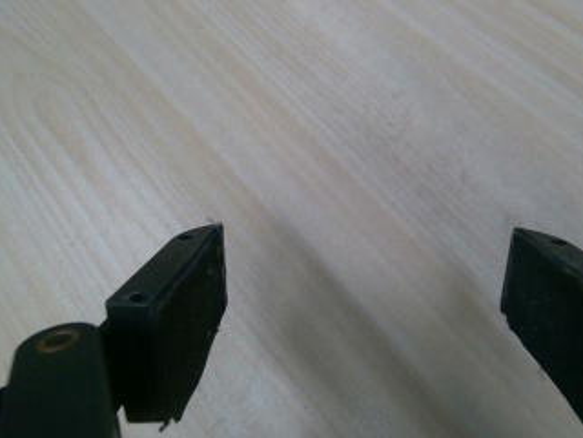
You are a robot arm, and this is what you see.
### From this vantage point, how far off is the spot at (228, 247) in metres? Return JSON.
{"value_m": 0.134}

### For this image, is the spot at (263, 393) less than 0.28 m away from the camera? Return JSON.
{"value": true}

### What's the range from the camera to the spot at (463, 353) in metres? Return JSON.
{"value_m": 0.113}

